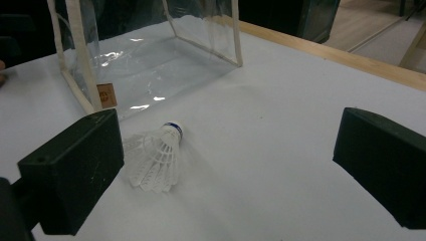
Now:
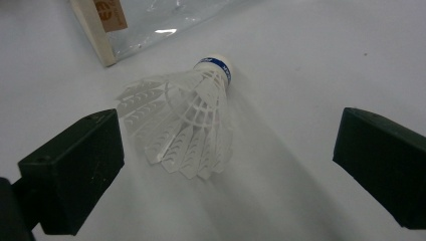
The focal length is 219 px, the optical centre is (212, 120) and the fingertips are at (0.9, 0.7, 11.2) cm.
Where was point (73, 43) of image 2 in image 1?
[73, 115]
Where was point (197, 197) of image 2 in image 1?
[162, 203]
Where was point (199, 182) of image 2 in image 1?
[163, 194]
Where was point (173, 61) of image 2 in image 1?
[146, 125]
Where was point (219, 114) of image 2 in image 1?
[175, 155]
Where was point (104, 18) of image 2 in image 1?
[103, 100]
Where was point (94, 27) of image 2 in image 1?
[96, 106]
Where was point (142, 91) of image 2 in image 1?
[130, 142]
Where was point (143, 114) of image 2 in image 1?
[129, 156]
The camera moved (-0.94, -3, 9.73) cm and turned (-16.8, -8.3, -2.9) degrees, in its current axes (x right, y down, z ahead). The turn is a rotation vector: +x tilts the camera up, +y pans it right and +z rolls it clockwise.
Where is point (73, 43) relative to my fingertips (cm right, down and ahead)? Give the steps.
In image 1: (73, 115)
Lens distortion: small
With the camera's turn undone = (73, 115) rotated by (16.8, 8.3, 2.9) degrees = (110, 45)
Parallax in x = 110 - 73 = 37 px
Pixels from centre = 110 - 212 = -102 px
Depth = (focal length · move right - pixels from centre · move ahead) / parallax = (219 · (-0.94) - (-102) · 9.73) / 37 = (-205.86 - (-992.46)) / 37 = 786.6 / 37 = 21.3 cm
Right of the camera ≈ -13.7 cm
Down from the camera ≈ -7.5 cm
From the fingertips = (right, down, depth) - fingertips = (-13.7, -7.5, 21.3) - (0.9, 0.7, 11.2) = (-14.6, -8.2, 10.1) cm
Between the fingers? no
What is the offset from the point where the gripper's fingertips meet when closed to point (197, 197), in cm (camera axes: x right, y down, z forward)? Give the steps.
In image 1: (162, 203)
Lens distortion: small
With the camera's turn undone = (162, 203) rotated by (16.8, 8.3, 2.9) degrees = (195, 132)
Parallax in y = 132 - 197 = -65 px
Pixels from centre = 132 - 120 = 12 px
Depth = (focal length · move down - pixels from centre · move ahead) / parallax = (219 · (-3) - 12 · 9.73) / (-65) = (-657 - 116.76) / (-65) = -773.76 / (-65) = 11.9 cm
Right of the camera = (x - centre x) · depth / focal length = (197 - 212) · 11.9 / 219 = -0.8 cm
Down from the camera = (y - centre y) · depth / focal length = (197 - 120) · 11.9 / 219 = 4.2 cm
From the fingertips = (right, down, depth) - fingertips = (-0.8, 4.2, 11.9) - (0.9, 0.7, 11.2) = (-1.7, 3.5, 0.7) cm
Between the fingers? no
